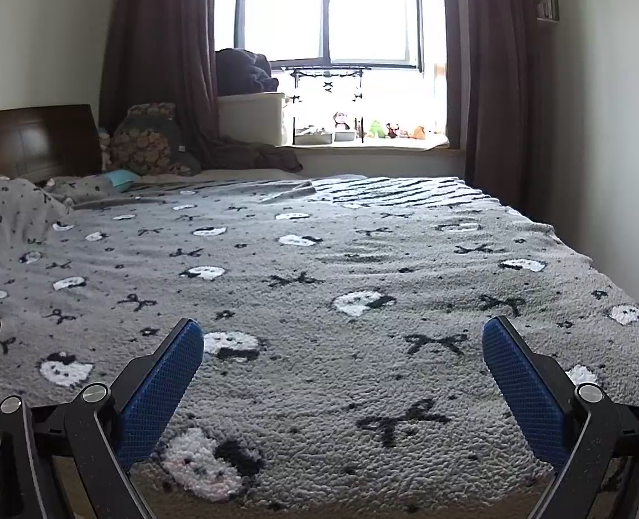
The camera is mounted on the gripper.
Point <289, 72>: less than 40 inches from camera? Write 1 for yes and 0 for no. 0
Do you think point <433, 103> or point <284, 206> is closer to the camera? Of point <284, 206> and point <433, 103>, the one nearer the lens is point <284, 206>.
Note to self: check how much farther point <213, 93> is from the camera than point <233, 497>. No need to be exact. The difference in camera distance, point <213, 93> minus point <233, 497>, is 57 inches.
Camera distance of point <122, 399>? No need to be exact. Point <122, 399> is at a depth of 3 inches.
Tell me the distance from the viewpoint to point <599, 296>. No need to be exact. Relative to the camera, point <599, 296> sits at a depth of 17 inches.
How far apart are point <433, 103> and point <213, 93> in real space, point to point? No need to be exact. The 3D distance between point <433, 103> and point <213, 93> comes to 54 inches.
